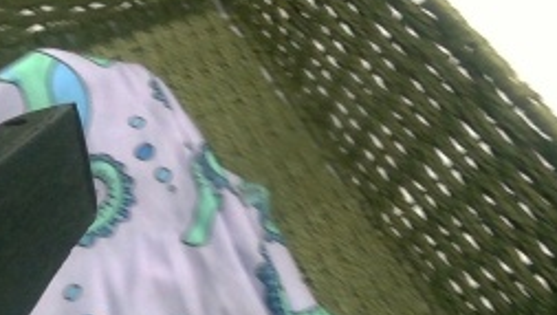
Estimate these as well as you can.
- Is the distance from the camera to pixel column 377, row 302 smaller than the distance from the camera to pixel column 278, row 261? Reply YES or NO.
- NO
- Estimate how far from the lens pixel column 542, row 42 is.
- Roughly 33.6cm from the viewpoint.
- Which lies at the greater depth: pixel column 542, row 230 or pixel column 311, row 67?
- Pixel column 311, row 67 is deeper.
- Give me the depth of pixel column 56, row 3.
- Depth: 25.2cm.
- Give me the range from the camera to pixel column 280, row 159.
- Maybe 24.6cm.
